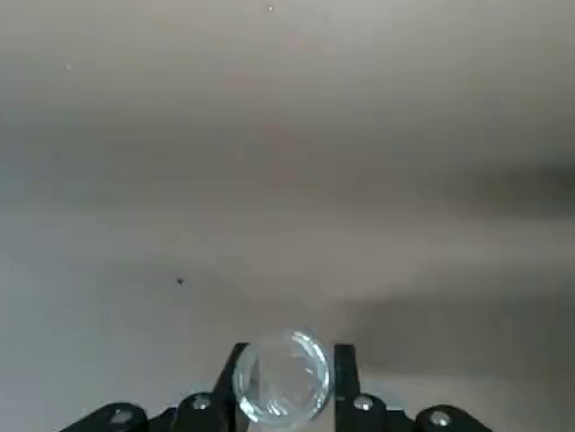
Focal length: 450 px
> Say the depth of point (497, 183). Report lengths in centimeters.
24.3cm.
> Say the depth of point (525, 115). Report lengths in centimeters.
25.8cm.
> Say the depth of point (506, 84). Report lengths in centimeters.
26.5cm.
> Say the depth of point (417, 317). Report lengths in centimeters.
21.8cm.
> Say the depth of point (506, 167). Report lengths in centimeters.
24.6cm.
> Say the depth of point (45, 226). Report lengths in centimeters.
22.9cm.
